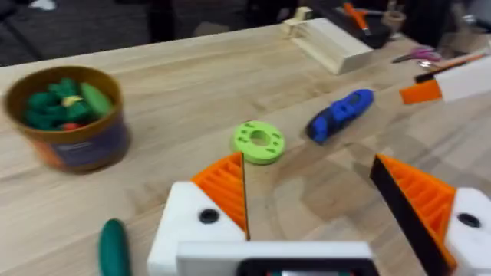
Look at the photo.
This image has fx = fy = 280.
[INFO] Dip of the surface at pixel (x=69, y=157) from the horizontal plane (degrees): 84
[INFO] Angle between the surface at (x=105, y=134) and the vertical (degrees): 4
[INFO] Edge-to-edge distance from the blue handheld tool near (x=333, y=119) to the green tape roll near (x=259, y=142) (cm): 5.3
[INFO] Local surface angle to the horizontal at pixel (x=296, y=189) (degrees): 0
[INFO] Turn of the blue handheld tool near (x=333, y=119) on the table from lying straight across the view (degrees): 41
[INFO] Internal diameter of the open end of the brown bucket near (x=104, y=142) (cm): 12.7
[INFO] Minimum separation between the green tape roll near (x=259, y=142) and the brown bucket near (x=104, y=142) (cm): 16.0
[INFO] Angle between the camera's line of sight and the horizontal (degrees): 46
